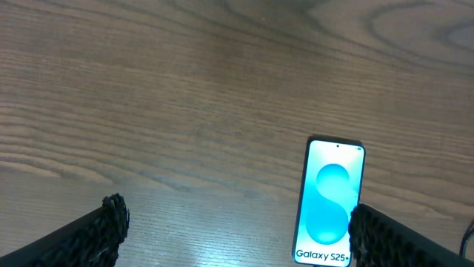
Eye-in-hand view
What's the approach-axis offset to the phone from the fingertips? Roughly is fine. Depth-wise, along the approach, the phone lies in front of the fingers by 18 cm.
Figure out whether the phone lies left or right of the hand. To reach the phone, the hand has to go right.
